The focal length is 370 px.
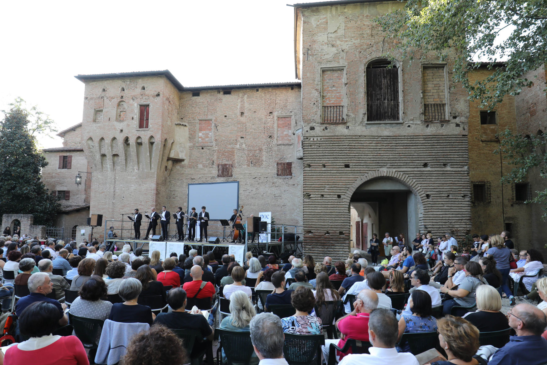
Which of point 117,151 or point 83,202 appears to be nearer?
point 117,151

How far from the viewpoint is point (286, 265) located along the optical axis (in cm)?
799

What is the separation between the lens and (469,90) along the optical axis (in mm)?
11730

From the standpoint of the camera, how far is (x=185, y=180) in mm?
21195

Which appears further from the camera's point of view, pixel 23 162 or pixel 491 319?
pixel 23 162

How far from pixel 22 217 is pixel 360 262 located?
2337 centimetres

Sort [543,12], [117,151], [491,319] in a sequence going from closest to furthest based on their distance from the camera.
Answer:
[491,319] → [543,12] → [117,151]

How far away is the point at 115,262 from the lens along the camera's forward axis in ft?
18.1

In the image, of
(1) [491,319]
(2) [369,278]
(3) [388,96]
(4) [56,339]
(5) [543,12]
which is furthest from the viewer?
(3) [388,96]

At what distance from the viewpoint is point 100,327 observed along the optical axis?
13.0ft

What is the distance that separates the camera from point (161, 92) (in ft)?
65.9

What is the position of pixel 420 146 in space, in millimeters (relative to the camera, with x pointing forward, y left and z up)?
(14920, -5856, 1422)

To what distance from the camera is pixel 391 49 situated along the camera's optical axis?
15.4 metres

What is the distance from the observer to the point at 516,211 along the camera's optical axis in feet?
60.4

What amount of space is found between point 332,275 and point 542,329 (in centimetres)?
411

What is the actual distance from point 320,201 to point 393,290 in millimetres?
9832

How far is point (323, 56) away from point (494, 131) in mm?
9980

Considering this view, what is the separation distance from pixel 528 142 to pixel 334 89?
8741 millimetres

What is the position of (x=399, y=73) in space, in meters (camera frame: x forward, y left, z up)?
(15.33, -5.15, 4.43)

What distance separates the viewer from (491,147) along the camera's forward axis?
61.6 ft

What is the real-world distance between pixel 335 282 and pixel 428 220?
938 cm

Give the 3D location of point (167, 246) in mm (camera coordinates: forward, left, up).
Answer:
(15309, 4333, -2612)

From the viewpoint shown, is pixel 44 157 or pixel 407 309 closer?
pixel 407 309
